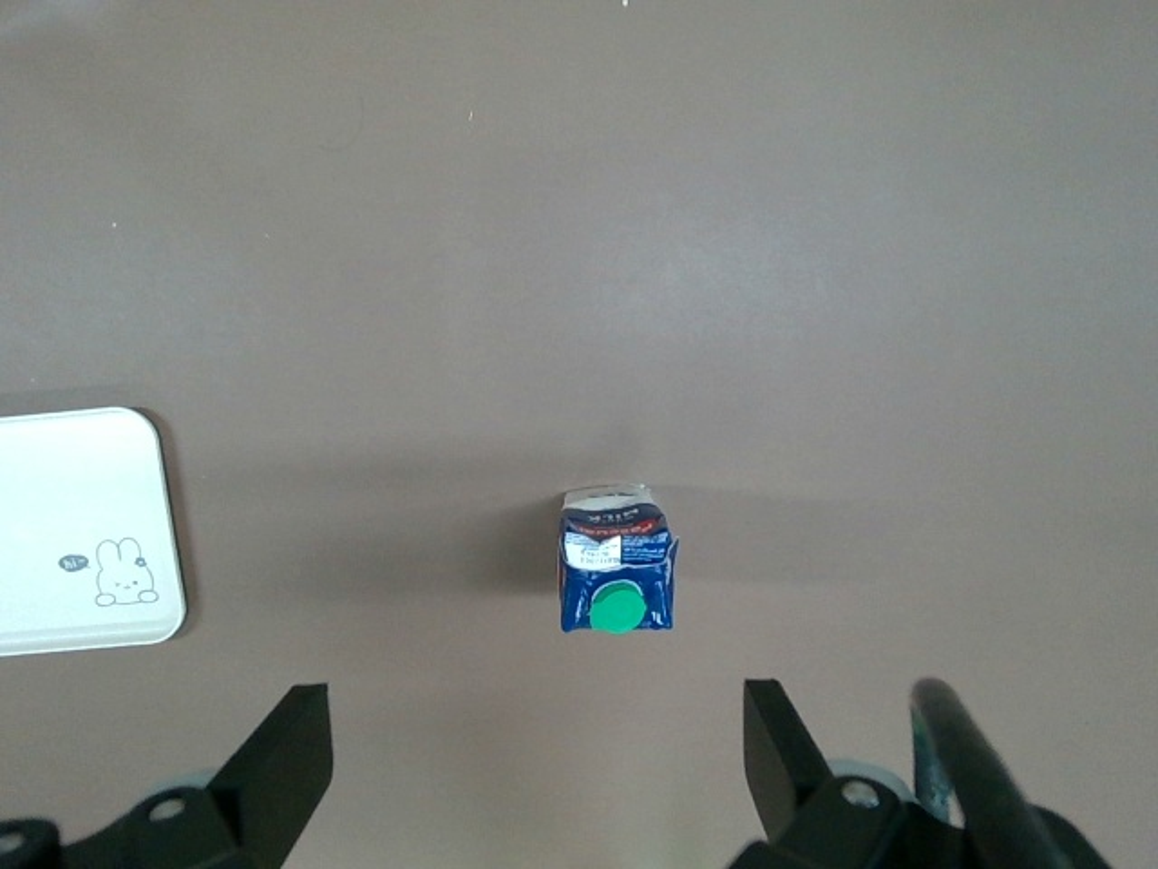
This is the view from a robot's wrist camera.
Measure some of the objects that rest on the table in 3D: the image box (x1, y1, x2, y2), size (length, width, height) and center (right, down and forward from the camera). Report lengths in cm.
blue carton: [559, 485, 679, 634]; [7.1, 6.7, 20.9]; [2.6, 7.7, 52.2] cm

